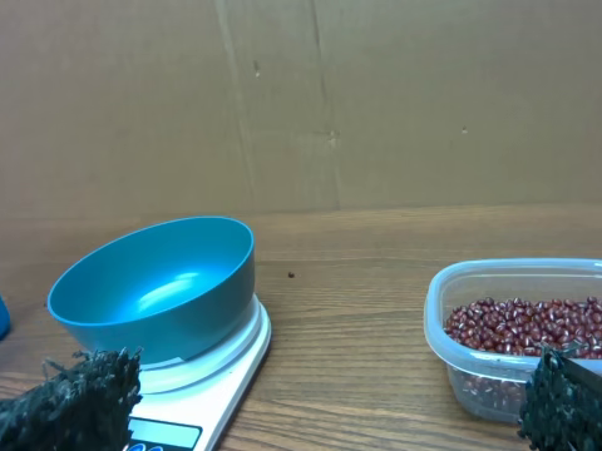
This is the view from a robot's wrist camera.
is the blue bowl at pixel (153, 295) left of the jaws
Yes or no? Yes.
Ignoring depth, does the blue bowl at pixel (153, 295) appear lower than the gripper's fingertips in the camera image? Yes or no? No.
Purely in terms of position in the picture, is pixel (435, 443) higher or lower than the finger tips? Lower.
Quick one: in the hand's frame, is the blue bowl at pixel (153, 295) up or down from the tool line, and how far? 16.1 cm down.
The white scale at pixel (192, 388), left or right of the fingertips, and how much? 11.3 cm to the left.
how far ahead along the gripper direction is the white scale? 15.8 cm.
